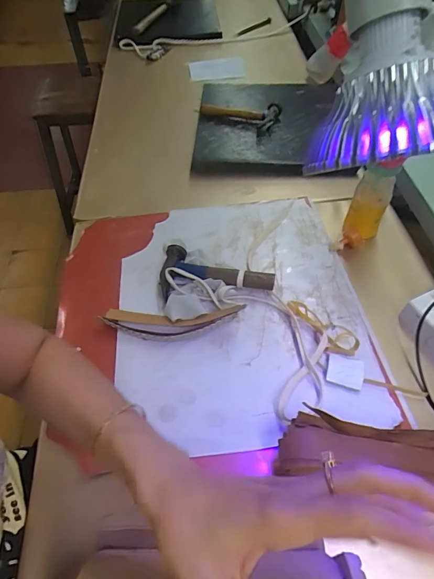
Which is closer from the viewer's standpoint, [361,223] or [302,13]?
[361,223]

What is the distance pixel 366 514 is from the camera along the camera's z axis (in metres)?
0.171

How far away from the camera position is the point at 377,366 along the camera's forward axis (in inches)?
17.56

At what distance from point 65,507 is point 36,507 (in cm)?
2.7

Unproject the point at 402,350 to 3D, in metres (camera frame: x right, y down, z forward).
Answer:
(0.234, 0.076, 0.468)

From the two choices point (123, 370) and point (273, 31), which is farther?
point (273, 31)

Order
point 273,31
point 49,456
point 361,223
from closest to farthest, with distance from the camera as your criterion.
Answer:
point 49,456 < point 361,223 < point 273,31

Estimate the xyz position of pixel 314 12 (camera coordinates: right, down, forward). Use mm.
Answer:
(289, -821, 1101)

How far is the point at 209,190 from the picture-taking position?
0.663 m

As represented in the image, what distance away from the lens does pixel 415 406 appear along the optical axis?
1.407 ft

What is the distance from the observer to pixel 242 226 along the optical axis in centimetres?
59.2

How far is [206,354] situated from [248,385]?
0.208 ft

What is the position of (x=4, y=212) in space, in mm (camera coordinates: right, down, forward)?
(-870, -315, 1520)

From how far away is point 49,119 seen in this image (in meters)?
1.250

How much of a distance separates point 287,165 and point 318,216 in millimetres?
130

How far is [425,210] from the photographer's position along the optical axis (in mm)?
648

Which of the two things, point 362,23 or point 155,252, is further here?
point 155,252

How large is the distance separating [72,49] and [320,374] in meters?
2.391

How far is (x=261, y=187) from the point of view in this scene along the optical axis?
2.192ft

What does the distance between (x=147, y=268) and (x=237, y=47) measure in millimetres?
780

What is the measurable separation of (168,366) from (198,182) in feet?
1.195

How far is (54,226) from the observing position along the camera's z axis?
4.997ft

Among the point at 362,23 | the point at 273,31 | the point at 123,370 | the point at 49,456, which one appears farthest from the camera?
the point at 273,31
